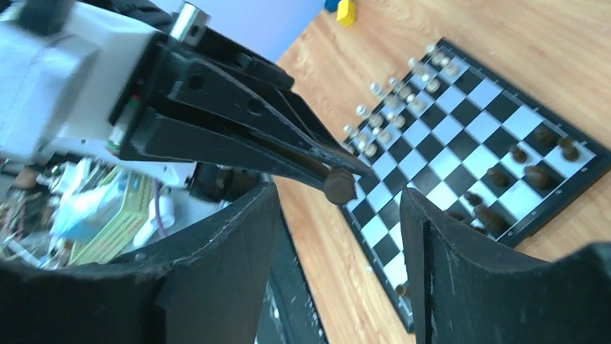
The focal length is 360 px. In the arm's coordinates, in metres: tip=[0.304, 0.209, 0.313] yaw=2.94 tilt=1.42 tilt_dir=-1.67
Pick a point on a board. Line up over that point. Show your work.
Board: at (477, 117)
Going straight down, the gripper lands at: (520, 284)
Gap right in the picture ≈ -0.003 m
Gap up in the picture ≈ 0.193 m
Picture right, in the arm's axes = (cos(yaw), sin(yaw)) = (cos(2.94), sin(2.94)) = (-0.980, 0.200)
Picture up, in the arm's axes = (-sin(yaw), cos(yaw)) = (-0.200, -0.980)
Move = gap right × picture right + gap up × picture up = -0.003 × (-0.980, 0.200) + 0.193 × (-0.200, -0.980) = (-0.036, -0.190) m
Target = tip + move = (0.304, 0.209) + (-0.036, -0.190) = (0.268, 0.019) m
Length of the move = √((-0.036)² + (-0.190)²) = 0.193 m
Lined up already (within 0.02 m)? 0.193 ≥ 0.02, so no
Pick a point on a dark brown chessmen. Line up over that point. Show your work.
Dark brown chessmen: at (569, 150)
Going straight down, the gripper lands at: (520, 284)
Gap right in the picture ≈ 0.079 m
Gap up in the picture ≈ 0.116 m
Picture right, in the arm's axes = (cos(yaw), sin(yaw)) = (cos(2.94), sin(2.94)) = (-0.980, 0.200)
Picture up, in the arm's axes = (-sin(yaw), cos(yaw)) = (-0.200, -0.980)
Move = gap right × picture right + gap up × picture up = 0.079 × (-0.980, 0.200) + 0.116 × (-0.200, -0.980) = (-0.101, -0.098) m
Target = tip + move = (0.304, 0.209) + (-0.101, -0.098) = (0.203, 0.111) m
Length of the move = √((-0.101)² + (-0.098)²) = 0.141 m
Lined up already (within 0.02 m)? 0.141 ≥ 0.02, so no
